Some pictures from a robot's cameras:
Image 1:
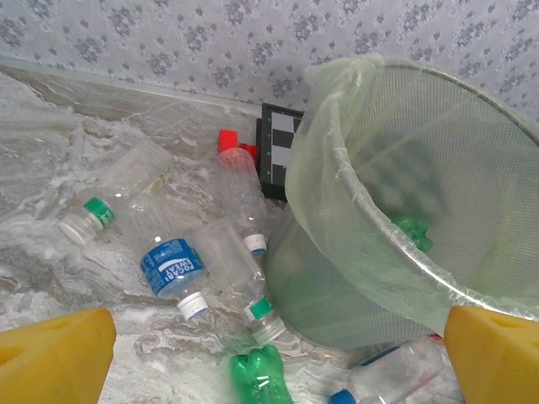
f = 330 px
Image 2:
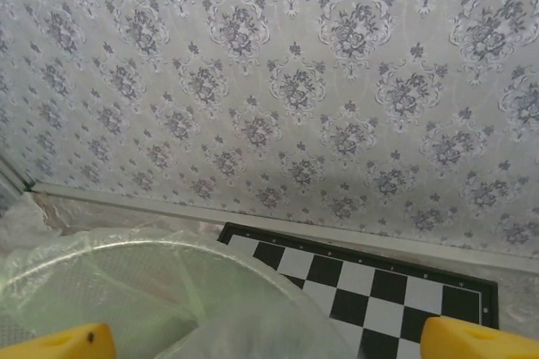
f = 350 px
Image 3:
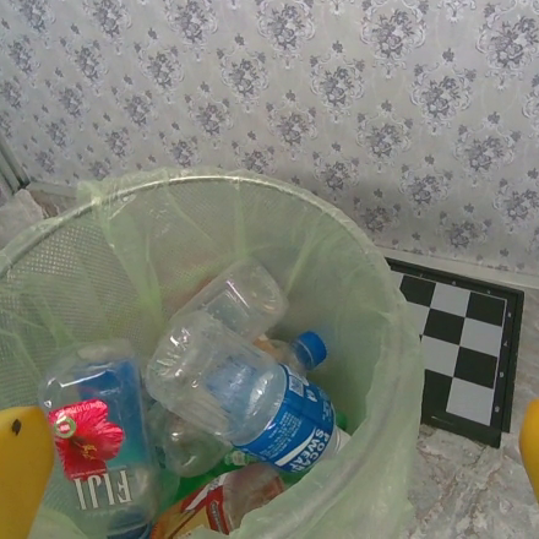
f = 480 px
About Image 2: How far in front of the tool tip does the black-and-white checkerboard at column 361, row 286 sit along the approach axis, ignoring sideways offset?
28 cm.
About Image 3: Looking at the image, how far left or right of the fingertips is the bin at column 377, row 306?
Right 6 cm.
